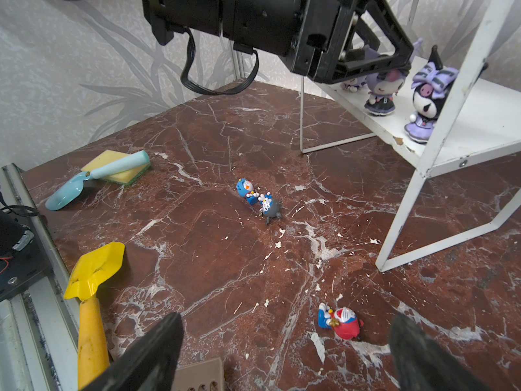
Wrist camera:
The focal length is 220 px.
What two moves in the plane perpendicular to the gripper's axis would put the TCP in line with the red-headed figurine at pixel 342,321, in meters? 0.065 m to the right; 0.127 m down
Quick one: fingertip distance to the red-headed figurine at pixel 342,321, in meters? 0.168 m
